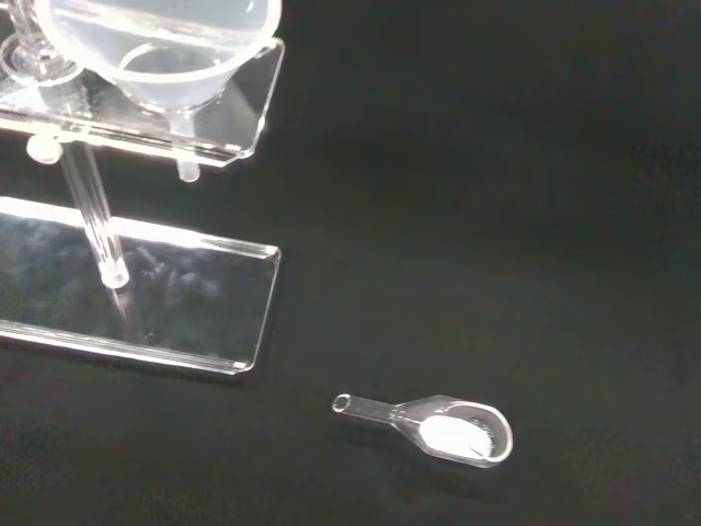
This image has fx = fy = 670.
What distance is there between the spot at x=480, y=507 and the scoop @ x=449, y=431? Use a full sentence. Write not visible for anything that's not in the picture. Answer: The direct distance between the spot at x=480, y=507 and the scoop @ x=449, y=431 works out to 4.5 cm.
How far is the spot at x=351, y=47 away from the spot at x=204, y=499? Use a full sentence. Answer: The Euclidean distance from the spot at x=351, y=47 to the spot at x=204, y=499 measures 41.0 cm.
